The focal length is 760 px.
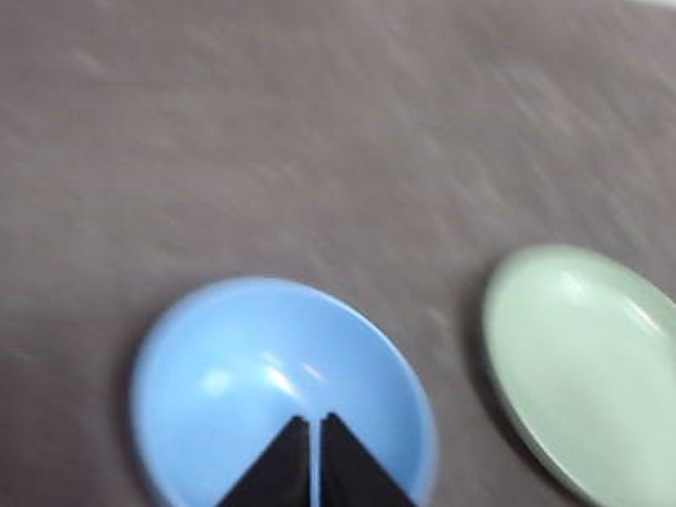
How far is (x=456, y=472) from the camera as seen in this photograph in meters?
0.412

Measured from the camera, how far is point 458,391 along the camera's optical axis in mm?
449

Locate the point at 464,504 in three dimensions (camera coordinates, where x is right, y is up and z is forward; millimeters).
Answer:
(67, -133, 403)

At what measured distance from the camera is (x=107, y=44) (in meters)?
0.508

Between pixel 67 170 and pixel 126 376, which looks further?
pixel 67 170

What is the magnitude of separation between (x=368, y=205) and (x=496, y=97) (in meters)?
0.230

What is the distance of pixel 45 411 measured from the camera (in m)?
0.339

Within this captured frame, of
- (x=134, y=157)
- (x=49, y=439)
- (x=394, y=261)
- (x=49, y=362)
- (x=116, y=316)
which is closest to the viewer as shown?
(x=49, y=439)

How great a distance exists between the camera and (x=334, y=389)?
1.254 feet

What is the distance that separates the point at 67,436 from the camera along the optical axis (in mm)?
336

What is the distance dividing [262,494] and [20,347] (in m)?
0.293

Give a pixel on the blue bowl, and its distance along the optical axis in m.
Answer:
(271, 389), 0.379 m

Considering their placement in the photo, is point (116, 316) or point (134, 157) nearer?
point (116, 316)

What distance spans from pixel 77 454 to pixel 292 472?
264mm

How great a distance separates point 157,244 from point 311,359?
113 millimetres

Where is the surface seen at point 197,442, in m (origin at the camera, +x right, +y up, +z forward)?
(-0.064, -0.087, 0.346)

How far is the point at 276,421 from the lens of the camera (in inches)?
14.59

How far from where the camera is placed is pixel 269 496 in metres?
0.094
